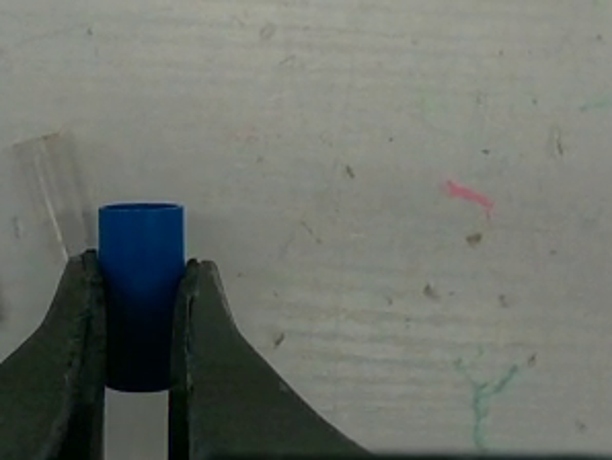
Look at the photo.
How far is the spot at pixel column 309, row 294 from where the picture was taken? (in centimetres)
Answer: 18.1 cm.
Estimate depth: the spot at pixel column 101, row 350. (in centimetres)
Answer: 10.7 cm.
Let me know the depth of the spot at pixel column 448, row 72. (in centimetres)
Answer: 18.2 cm.
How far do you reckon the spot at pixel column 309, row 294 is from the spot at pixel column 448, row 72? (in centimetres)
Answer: 5.9 cm.
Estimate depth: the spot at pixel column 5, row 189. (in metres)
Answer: 0.162 m.
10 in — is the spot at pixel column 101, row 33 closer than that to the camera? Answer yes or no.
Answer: Yes.
